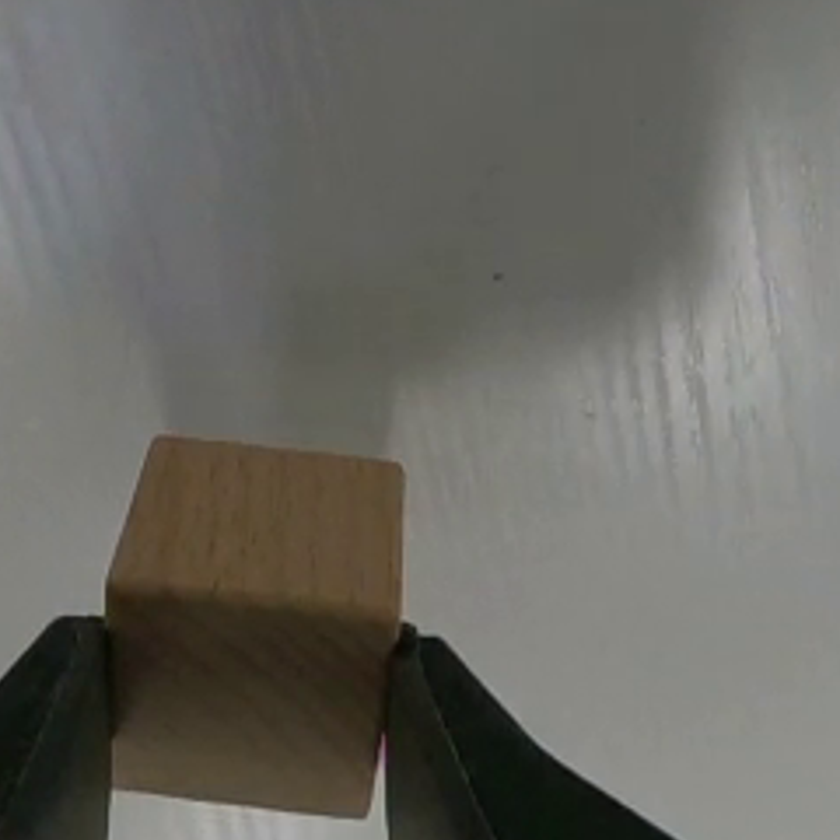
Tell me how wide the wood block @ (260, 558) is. Approximately 2.8 centimeters
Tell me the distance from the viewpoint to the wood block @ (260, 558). Approximately 13.8 centimeters
